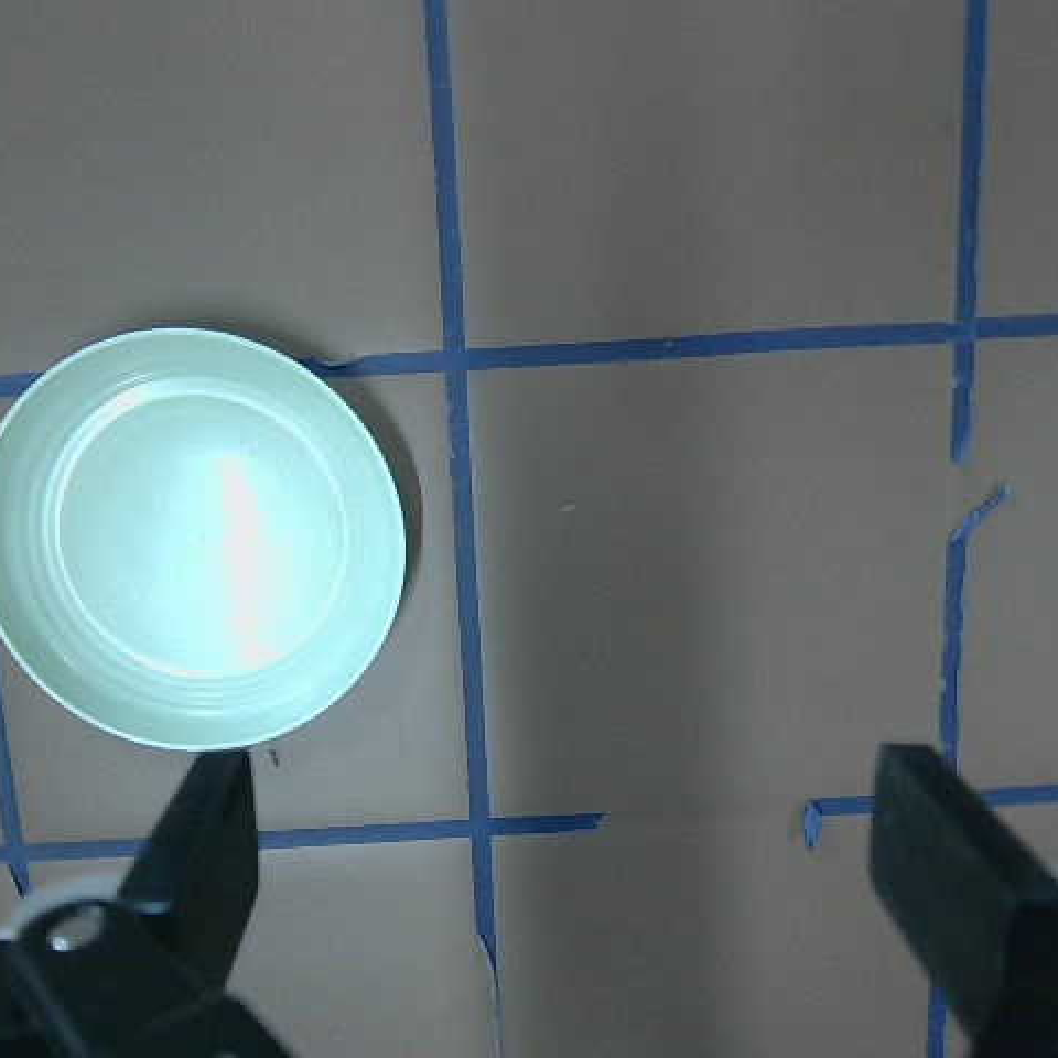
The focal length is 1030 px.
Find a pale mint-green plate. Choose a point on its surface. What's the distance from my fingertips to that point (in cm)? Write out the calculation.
Where the fingertips would meet: pixel (561, 775), depth ≈ 15.9 cm
Pale mint-green plate: pixel (188, 527), depth ≈ 48.9 cm
Ahead = object depth - fingertip depth = 48.9 - 15.9 = 33.0 cm
Right of the fingertips ≈ -15.3 cm
Down from the fingertips ≈ -3.7 cm
Distance = √(ahead² + right² + down²) = √(33.0² + (-15.3)² + (-3.7)²) = 36.6 cm
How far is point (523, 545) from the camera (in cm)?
49.7
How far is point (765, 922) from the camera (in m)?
0.54
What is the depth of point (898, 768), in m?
0.14
